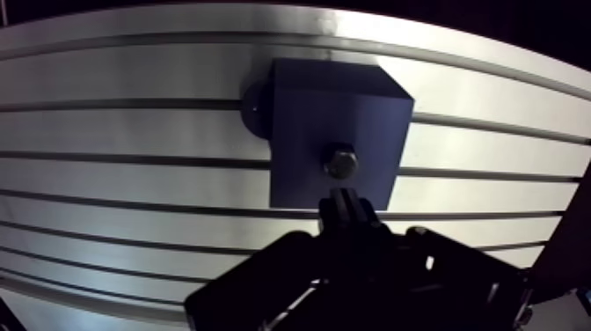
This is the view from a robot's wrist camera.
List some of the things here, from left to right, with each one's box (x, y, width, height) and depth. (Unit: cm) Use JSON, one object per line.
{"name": "blue box", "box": [270, 59, 143, 151], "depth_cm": 16.8}
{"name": "metal bolt", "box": [324, 143, 34, 37], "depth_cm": 17.5}

